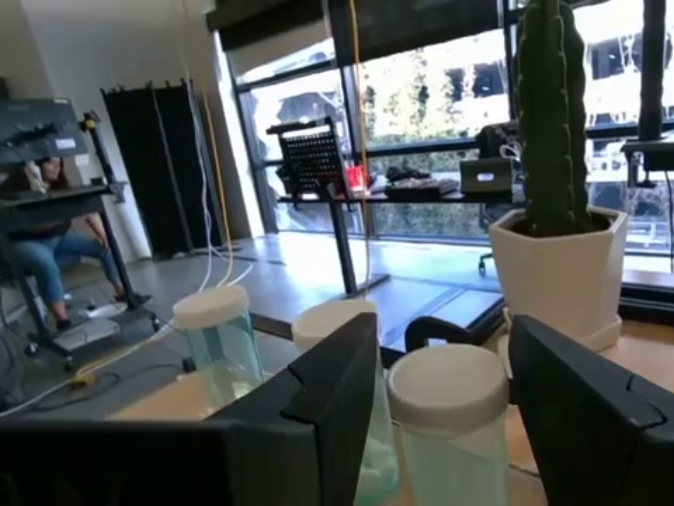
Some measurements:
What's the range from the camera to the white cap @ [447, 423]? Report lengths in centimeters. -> 9.2 centimeters
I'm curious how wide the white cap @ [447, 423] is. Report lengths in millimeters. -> 25 millimeters
